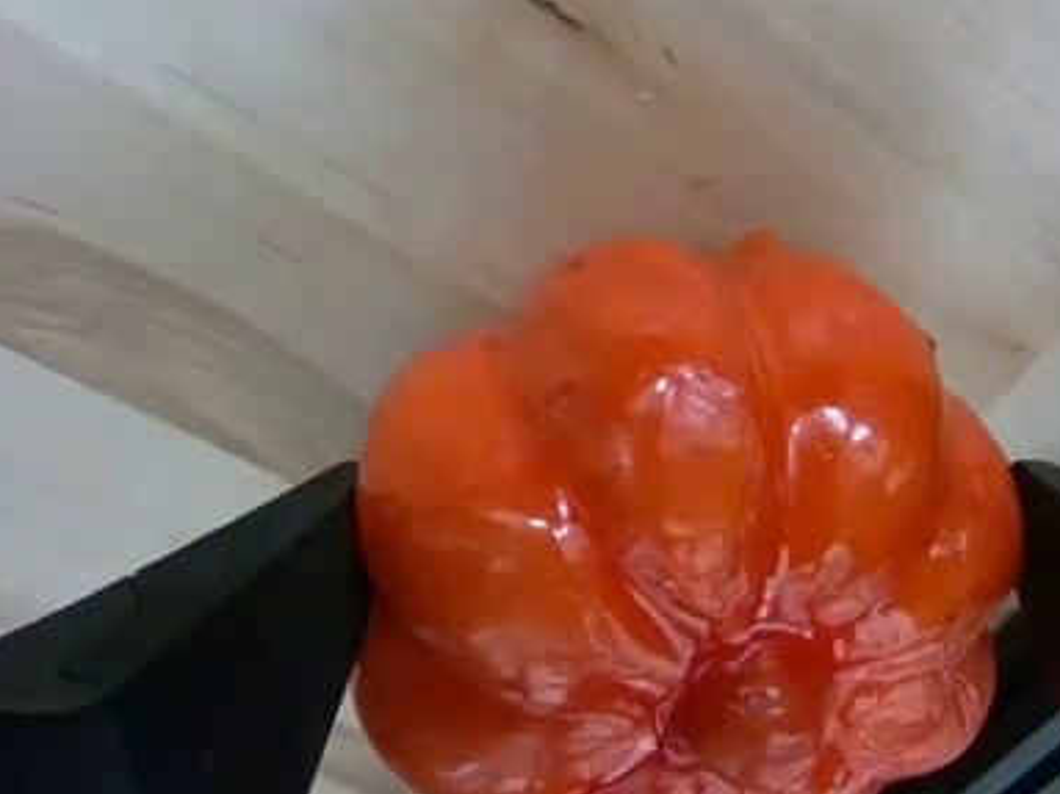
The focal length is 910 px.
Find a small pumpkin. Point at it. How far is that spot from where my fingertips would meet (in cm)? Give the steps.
Where the fingertips would meet: at (718, 511), depth ≈ 10.9 cm
Small pumpkin: at (682, 540), depth ≈ 8.0 cm
Forward = object depth - fingertip depth = 8.0 - 10.9 = -2.9 cm
Right of the fingertips ≈ -0.6 cm
Down from the fingertips ≈ -0.2 cm
Total distance = √(forward² + right² + down²) = √((-2.9)² + (-0.6)² + (-0.2)²) = 3.0 cm
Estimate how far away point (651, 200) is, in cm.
11.7
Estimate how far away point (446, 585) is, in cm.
8.3
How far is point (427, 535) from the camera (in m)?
0.084
